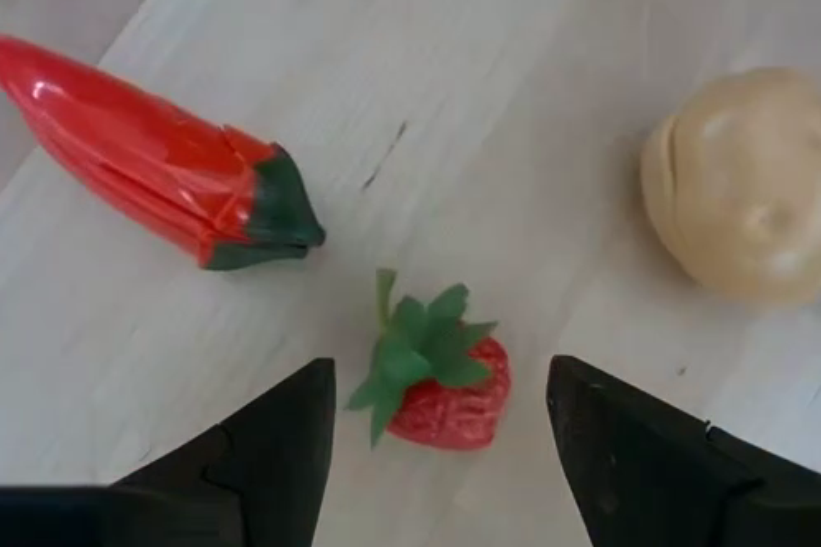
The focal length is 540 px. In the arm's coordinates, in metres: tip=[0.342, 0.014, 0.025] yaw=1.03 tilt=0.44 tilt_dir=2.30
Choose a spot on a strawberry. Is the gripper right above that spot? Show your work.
Strawberry: pixel (444, 374)
Where the gripper would land: (429, 381)
Offset right in the image ≈ 0.003 m
Offset up in the image ≈ 0.002 m
Image right, in the arm's axes = (cos(yaw), sin(yaw)) = (cos(1.03), sin(1.03)) = (0.515, 0.857)
Image up, in the arm's axes = (-sin(yaw), cos(yaw)) = (-0.857, 0.515)
Move = offset right × image right + offset up × image up = 0.003 × (0.515, 0.857) + 0.002 × (-0.857, 0.515) = (0.000, 0.004) m
Target = tip + move = (0.342, 0.014) + (0.000, 0.004) = (0.342, 0.018) m
Length of the move = √(0.000² + 0.004²) = 0.004 m
Lined up (within 0.02 m)? 0.004 < 0.02, so yes
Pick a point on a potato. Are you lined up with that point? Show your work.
Potato: pixel (754, 182)
Where the gripper would land: (429, 381)
Offset right in the image ≈ 0.071 m
Offset up in the image ≈ 0.043 m
Image right, in the arm's axes = (cos(yaw), sin(yaw)) = (cos(1.03), sin(1.03)) = (0.515, 0.857)
Image up, in the arm's axes = (-sin(yaw), cos(yaw)) = (-0.857, 0.515)
Move = offset right × image right + offset up × image up = 0.071 × (0.515, 0.857) + 0.043 × (-0.857, 0.515) = (0.000, 0.083) m
Target = tip + move = (0.342, 0.014) + (0.000, 0.083) = (0.342, 0.097) m
Length of the move = √(0.000² + 0.083²) = 0.083 m
Lined up (within 0.02 m)? 0.083 ≥ 0.02, so no
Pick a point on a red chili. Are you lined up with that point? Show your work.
Red chili: pixel (145, 152)
Where the gripper would land: (429, 381)
Offset right in the image ≈ -0.057 m
Offset up in the image ≈ 0.046 m
Image right, in the arm's axes = (cos(yaw), sin(yaw)) = (cos(1.03), sin(1.03)) = (0.515, 0.857)
Image up, in the arm's axes = (-sin(yaw), cos(yaw)) = (-0.857, 0.515)
Move = offset right × image right + offset up × image up = -0.057 × (0.515, 0.857) + 0.046 × (-0.857, 0.515) = (-0.069, -0.025) m
Target = tip + move = (0.342, 0.014) + (-0.069, -0.025) = (0.273, -0.011) m
Length of the move = √((-0.069)² + (-0.025)²) = 0.073 m
Lined up (within 0.02 m)? 0.073 ≥ 0.02, so no
